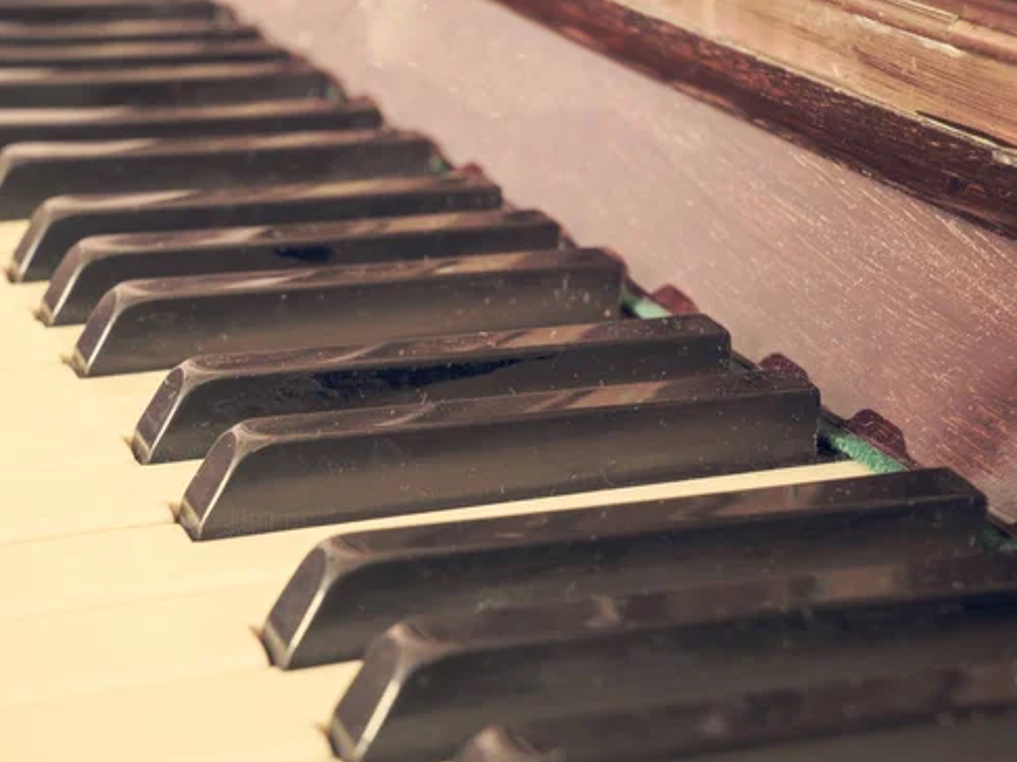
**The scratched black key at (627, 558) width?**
0.010 m

